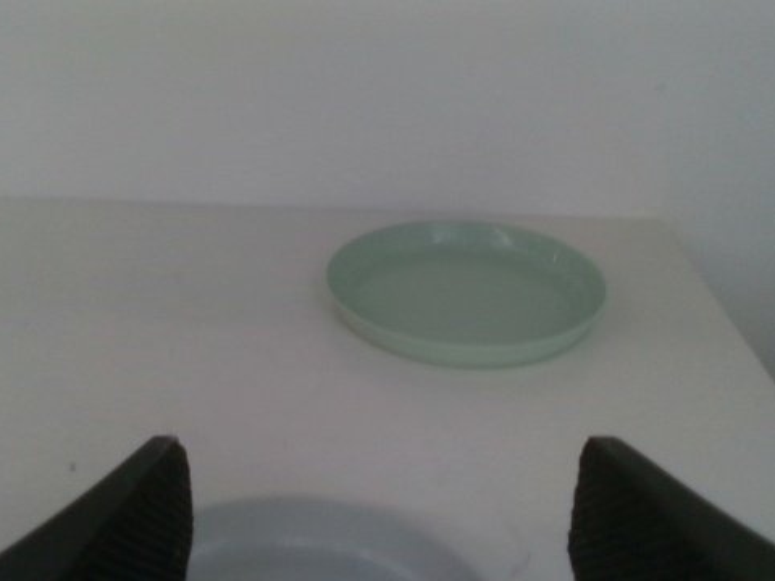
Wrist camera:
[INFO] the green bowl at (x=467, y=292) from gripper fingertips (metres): 0.395
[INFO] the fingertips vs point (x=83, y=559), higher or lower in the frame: higher
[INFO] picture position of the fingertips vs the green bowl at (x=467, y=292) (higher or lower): lower
